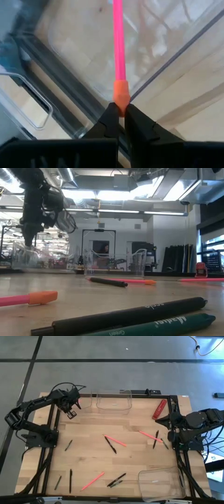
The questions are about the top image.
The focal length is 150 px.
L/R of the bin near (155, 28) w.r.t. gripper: right
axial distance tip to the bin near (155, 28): 8.9 cm
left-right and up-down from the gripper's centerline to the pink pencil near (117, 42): left 0.4 cm / up 4.7 cm
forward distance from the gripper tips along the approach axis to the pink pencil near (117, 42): 1.8 cm
